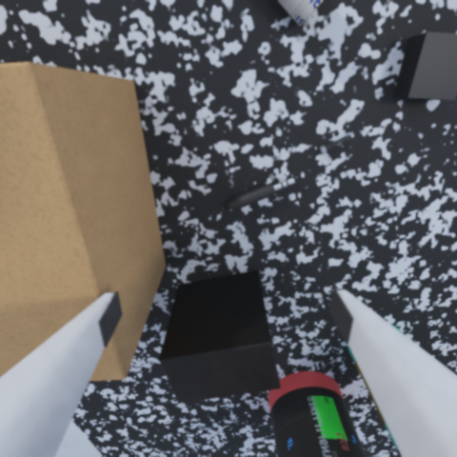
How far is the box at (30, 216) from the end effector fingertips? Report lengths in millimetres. About 73mm from the box at (30, 216).
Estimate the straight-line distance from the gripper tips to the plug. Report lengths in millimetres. 87mm from the fingertips.
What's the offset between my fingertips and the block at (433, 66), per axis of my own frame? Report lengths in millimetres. About 105mm to the right, 87mm up and 73mm forward.
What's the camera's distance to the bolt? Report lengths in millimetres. 171mm.
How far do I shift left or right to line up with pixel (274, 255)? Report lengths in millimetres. 36mm to the right, approximately.
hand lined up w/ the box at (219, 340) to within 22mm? nope
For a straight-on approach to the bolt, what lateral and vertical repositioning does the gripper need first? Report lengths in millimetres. Move 65mm to the right and 47mm up.
